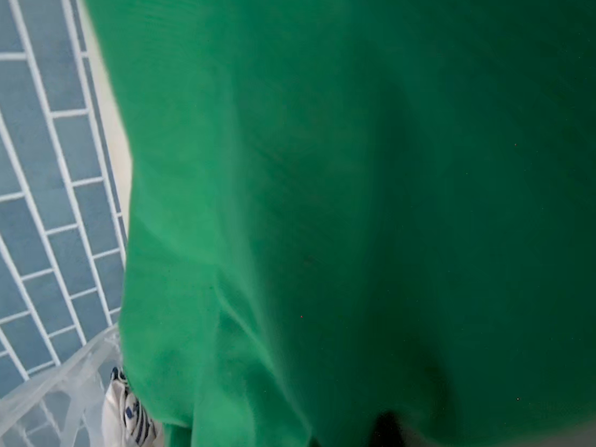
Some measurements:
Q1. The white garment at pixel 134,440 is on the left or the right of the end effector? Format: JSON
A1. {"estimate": "left"}

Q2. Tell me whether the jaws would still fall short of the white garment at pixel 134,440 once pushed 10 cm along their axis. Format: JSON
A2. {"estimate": true}

